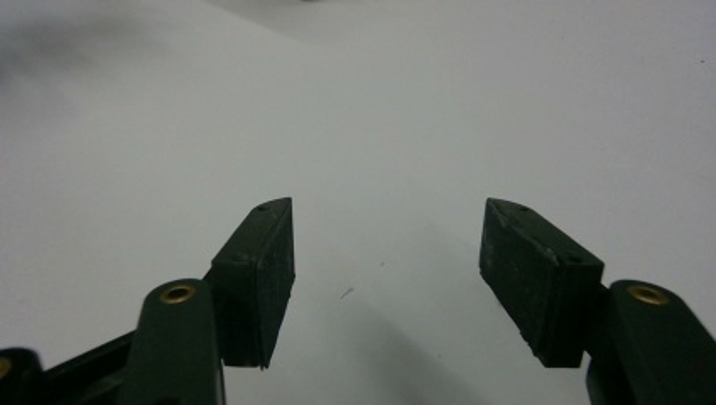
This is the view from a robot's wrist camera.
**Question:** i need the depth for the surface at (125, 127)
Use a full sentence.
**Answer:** From where the picture was taken, the surface at (125, 127) is about 22 cm away.

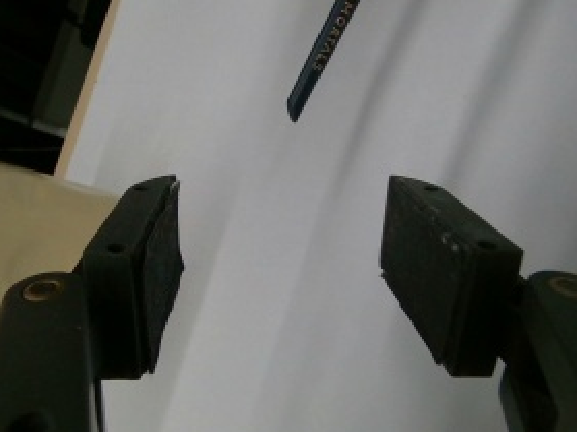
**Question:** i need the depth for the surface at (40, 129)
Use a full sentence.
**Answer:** From where the picture was taken, the surface at (40, 129) is about 147 cm away.

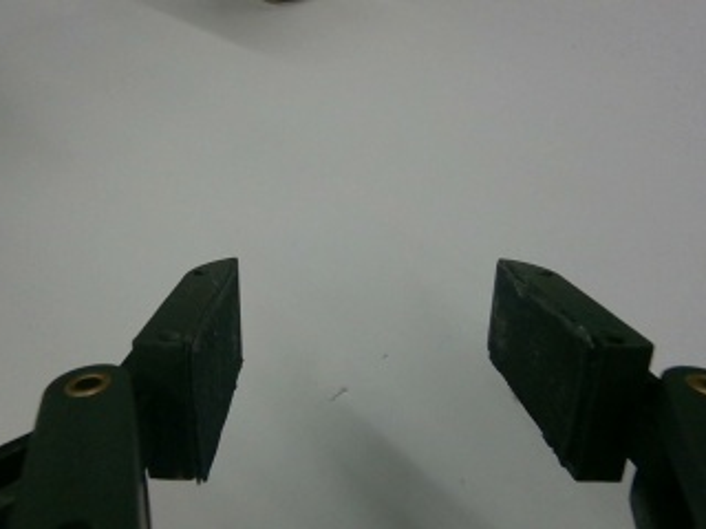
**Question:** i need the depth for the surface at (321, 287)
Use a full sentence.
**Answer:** From where the picture was taken, the surface at (321, 287) is about 17 cm away.

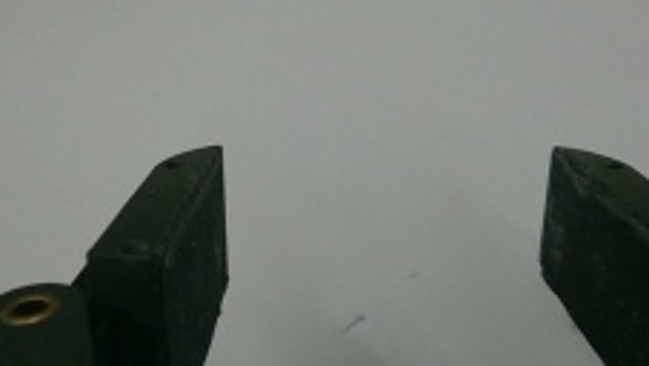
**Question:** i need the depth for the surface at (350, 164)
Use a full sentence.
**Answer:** From where the picture was taken, the surface at (350, 164) is about 18 cm away.

